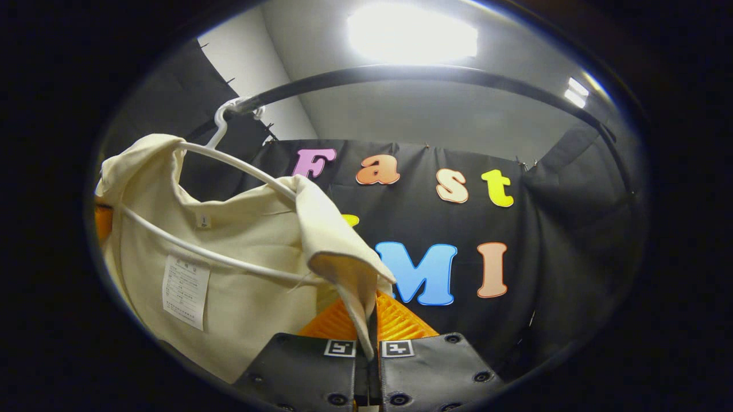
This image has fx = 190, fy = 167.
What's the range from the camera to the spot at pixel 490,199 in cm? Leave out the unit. 74.5
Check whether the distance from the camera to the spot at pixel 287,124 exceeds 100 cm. yes
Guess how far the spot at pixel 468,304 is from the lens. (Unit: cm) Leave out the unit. 50.6
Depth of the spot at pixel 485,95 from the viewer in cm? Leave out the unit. 126.6
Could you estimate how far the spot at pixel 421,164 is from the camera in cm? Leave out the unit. 92.8
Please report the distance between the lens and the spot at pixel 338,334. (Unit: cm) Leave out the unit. 7.5
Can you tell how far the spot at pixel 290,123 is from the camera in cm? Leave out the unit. 196.0
